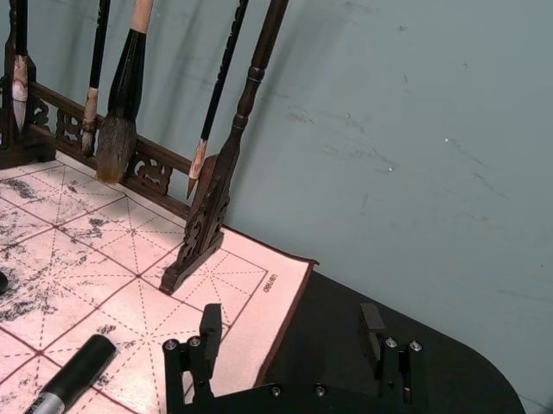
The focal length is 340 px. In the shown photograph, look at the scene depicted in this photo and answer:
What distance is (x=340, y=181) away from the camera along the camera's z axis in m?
0.389

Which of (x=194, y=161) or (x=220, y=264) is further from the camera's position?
(x=220, y=264)

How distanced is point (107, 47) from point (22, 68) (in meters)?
0.120

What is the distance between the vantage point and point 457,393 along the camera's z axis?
0.313 meters

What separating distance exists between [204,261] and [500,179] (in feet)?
1.038

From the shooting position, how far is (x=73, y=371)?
0.206 metres

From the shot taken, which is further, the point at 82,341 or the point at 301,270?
the point at 301,270

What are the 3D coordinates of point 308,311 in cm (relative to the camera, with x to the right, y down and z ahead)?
(3.4, 10.7, 34.7)

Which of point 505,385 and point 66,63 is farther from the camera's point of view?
point 66,63

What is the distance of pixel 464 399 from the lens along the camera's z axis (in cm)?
30.9

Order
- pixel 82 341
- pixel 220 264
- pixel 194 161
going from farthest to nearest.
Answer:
pixel 220 264 > pixel 194 161 > pixel 82 341

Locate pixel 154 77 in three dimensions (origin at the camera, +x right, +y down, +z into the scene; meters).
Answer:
(-0.145, -0.157, 0.408)

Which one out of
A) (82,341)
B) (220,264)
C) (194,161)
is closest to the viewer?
(82,341)

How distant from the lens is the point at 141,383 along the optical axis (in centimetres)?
22.9

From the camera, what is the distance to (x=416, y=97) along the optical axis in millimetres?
340

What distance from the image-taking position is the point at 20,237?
30.0 cm

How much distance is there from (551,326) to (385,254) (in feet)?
0.651

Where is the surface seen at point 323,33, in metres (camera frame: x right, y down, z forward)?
(0.050, -0.176, 0.342)

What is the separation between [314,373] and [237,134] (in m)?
0.210

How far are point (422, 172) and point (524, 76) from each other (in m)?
0.122

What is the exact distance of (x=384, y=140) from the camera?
36.2 centimetres

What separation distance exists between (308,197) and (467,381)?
0.247 meters

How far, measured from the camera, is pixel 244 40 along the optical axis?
0.365 metres
